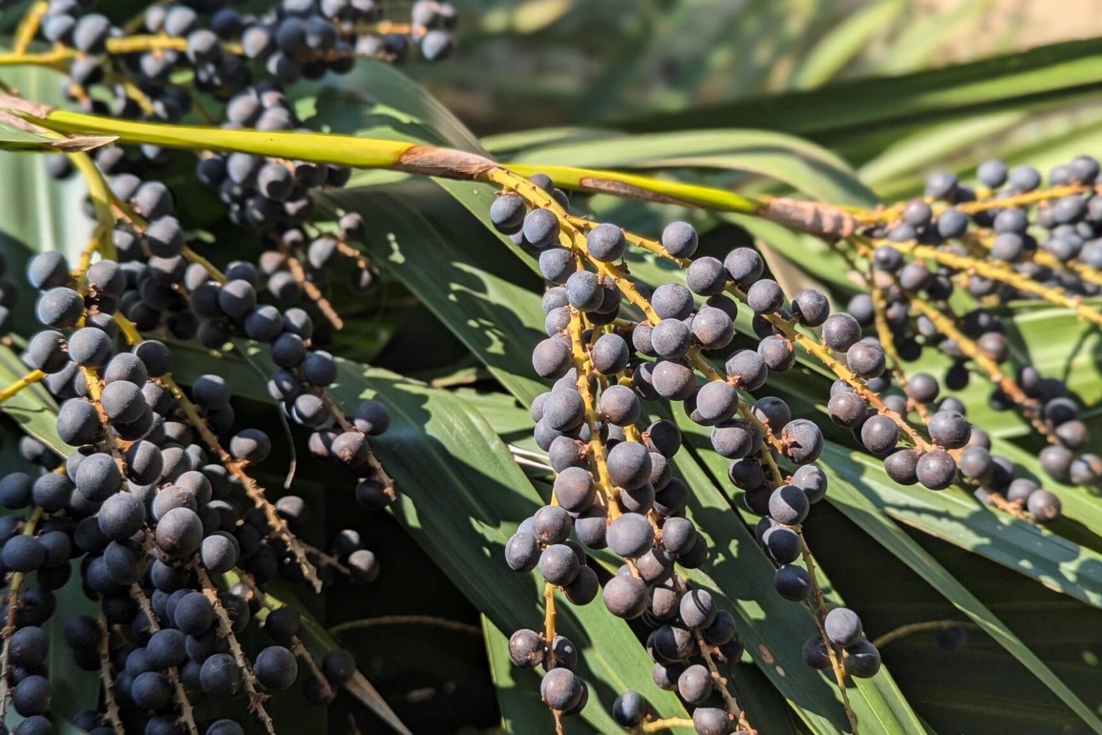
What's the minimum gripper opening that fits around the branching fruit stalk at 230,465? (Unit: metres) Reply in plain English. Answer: Approximately 0.004 m.
